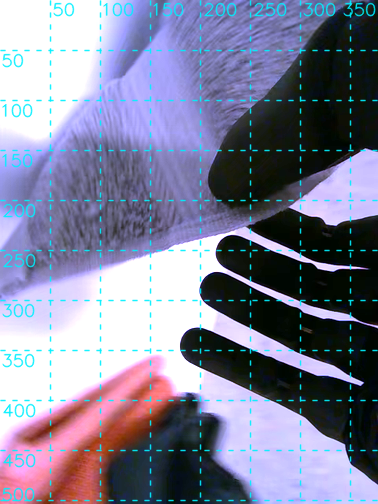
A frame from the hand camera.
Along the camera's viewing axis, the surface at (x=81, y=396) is 9 inches out.
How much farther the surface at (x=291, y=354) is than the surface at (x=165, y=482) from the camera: 13 inches.
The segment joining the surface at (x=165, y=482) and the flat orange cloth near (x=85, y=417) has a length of 3 inches.
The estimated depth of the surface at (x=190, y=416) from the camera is 11 inches.
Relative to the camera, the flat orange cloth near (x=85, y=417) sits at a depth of 8 inches.
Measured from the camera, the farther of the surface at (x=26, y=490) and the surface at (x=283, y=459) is the surface at (x=283, y=459).
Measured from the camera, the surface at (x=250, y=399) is 22 inches away.
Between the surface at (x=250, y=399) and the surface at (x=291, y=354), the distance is 4 inches.
